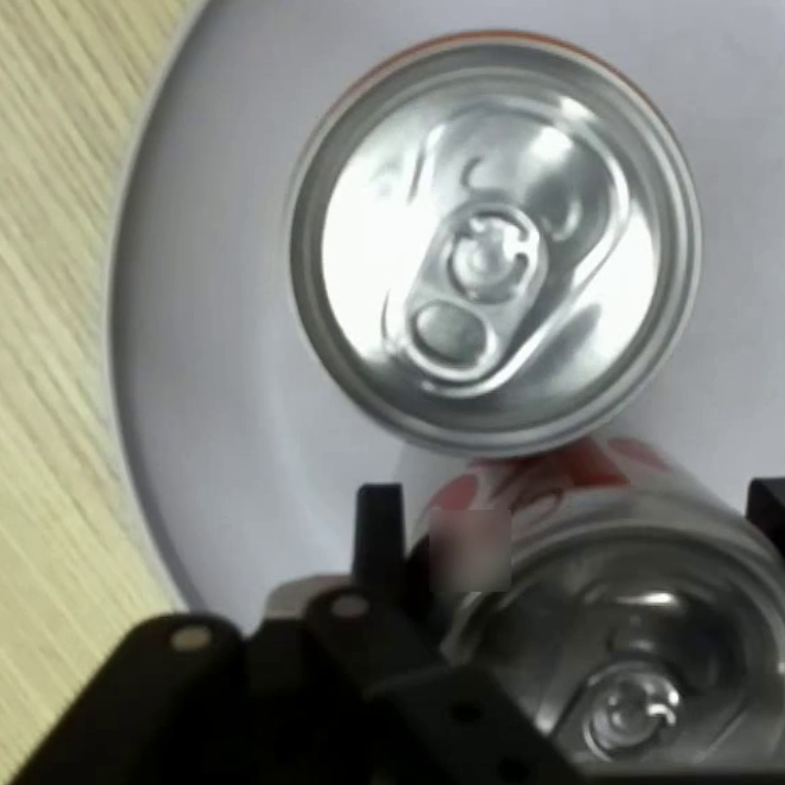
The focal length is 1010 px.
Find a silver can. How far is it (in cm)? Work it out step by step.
Position in the image: (492, 250)
Endpoints: (493, 34), (493, 456)
Size in the image = 456 - 34 = 422 px
Real size: about 5.5 cm
Distance = focal length * real size / size in the image = 1010 * 5.5 / 422 = 13.2 cm
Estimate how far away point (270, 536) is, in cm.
25.1
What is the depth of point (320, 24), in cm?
21.6
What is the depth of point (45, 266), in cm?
24.0
